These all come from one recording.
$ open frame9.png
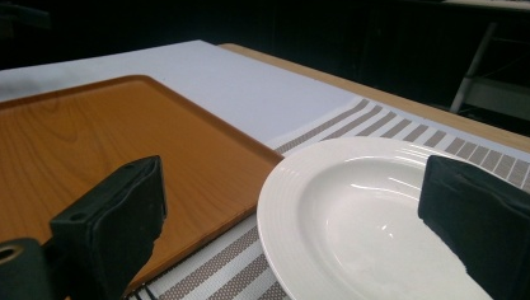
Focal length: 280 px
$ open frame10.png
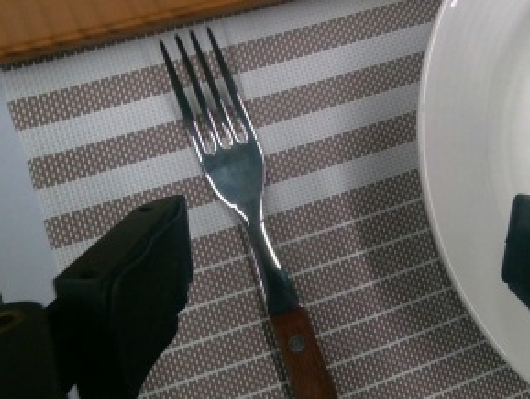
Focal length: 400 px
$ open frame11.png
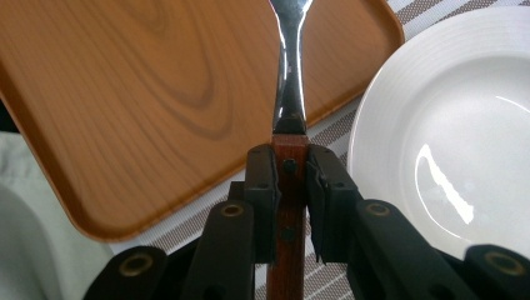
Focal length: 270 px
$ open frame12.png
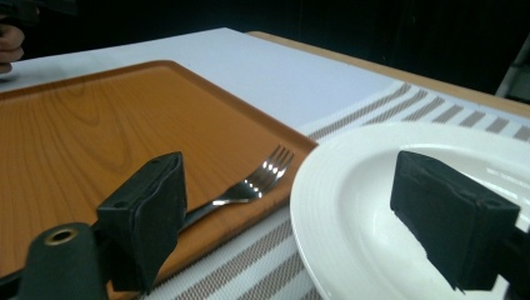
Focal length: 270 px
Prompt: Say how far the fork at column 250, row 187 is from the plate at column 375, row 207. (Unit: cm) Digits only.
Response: 9.3

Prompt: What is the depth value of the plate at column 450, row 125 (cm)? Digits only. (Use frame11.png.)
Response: 19.3

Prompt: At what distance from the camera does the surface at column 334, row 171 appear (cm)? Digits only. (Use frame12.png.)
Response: 19.0

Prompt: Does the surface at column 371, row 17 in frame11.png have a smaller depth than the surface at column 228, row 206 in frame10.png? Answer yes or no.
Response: no

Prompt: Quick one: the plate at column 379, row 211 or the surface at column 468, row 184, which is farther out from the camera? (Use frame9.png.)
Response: plate at column 379, row 211

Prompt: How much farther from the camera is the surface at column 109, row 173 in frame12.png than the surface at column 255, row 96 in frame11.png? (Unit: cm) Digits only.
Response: 3.6

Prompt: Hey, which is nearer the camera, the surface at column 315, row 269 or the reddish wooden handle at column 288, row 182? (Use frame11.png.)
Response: reddish wooden handle at column 288, row 182

